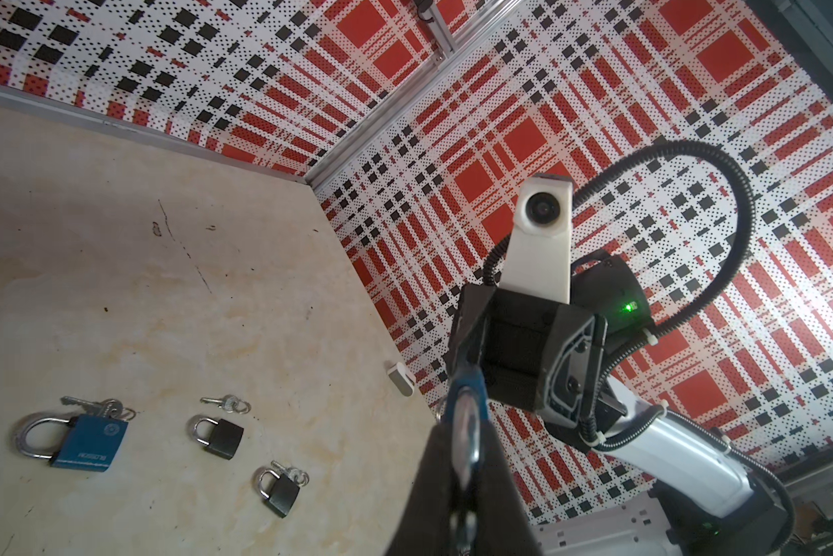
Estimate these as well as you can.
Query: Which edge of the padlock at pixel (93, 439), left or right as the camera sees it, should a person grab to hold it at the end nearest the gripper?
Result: Right.
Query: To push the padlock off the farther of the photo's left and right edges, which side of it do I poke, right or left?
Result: Left.
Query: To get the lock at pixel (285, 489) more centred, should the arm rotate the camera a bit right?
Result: No.
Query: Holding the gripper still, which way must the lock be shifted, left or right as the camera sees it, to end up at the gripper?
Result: Right.
